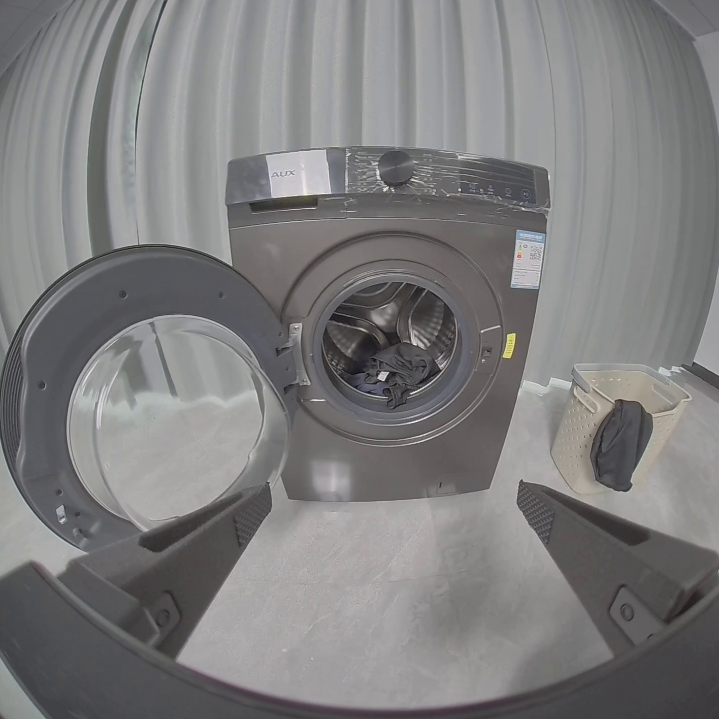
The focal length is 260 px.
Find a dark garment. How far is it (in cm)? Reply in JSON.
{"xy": [404, 364], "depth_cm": 67.7}
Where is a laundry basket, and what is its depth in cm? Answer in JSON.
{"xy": [597, 392], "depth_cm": 59.3}
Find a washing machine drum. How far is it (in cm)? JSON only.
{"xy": [146, 397], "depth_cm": 106.1}
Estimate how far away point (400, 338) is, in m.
0.799
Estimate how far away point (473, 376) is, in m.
0.556
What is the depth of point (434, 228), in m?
0.424
